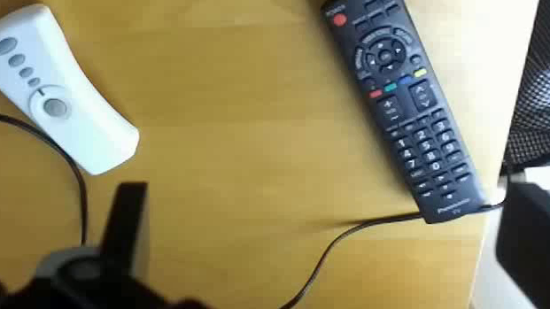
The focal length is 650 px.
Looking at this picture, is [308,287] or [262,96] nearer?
[262,96]

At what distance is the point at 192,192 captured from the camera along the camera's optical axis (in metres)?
0.52

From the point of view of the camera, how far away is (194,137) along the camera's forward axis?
1.600ft

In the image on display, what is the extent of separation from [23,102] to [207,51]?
0.13 meters

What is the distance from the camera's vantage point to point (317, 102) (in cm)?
48.1

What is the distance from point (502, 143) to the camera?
517 mm

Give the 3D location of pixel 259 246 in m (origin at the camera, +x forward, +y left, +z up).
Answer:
(0.555, 0.014, -0.078)

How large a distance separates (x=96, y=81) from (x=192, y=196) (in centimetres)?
12.5

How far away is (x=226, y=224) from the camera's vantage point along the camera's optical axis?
53.8 cm

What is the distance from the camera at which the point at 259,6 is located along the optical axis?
1.430 ft

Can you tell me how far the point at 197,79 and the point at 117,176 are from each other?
107mm

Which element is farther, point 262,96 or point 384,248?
point 384,248

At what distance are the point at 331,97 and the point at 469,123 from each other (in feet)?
0.35

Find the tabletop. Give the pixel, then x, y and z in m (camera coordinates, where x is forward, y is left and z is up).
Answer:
(228, 36), at (0.445, 0.033, 0.081)

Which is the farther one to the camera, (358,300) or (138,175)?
(358,300)

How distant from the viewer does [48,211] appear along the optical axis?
51.2 cm

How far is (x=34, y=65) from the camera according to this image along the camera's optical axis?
15.96 inches

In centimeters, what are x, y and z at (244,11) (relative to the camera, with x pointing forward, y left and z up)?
(43.6, 2.1, 9.7)
